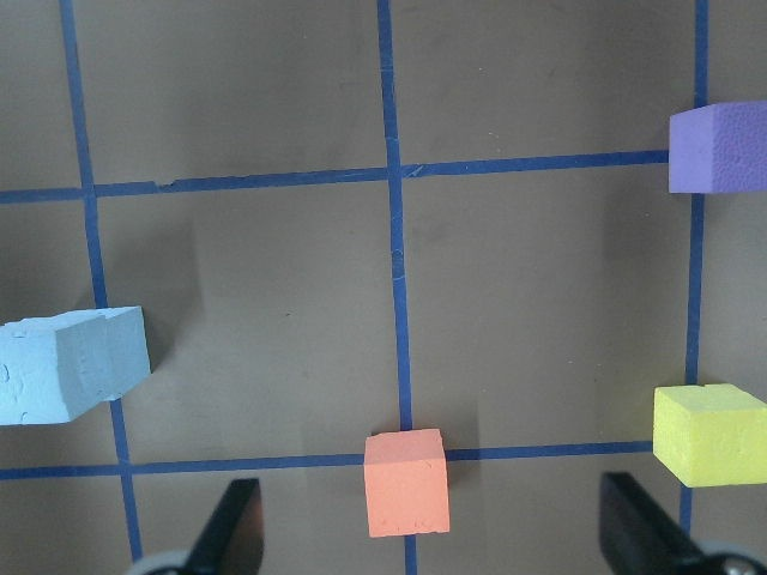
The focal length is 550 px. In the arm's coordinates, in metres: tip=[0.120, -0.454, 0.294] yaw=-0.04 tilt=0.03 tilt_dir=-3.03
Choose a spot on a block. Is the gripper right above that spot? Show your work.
Block: pixel (405, 467)
Where the gripper would land: (413, 323)
Error right in the picture ≈ -0.007 m
Error up in the picture ≈ -0.098 m
Picture right, in the arm's axes = (cos(yaw), sin(yaw)) = (cos(-0.04), sin(-0.04)) = (0.999, -0.040)
Picture up, in the arm's axes = (-sin(yaw), cos(yaw)) = (0.040, 0.999)
Move = error right × picture right + error up × picture up = -0.007 × (0.999, -0.040) + (-0.098) × (0.040, 0.999) = (-0.011, -0.098) m
Target = tip + move = (0.120, -0.454) + (-0.011, -0.098) = (0.109, -0.552) m
Distance to move = √((-0.011)² + (-0.098)²) = 0.099 m
Lined up (within 0.02 m)? 0.099 ≥ 0.02, so no
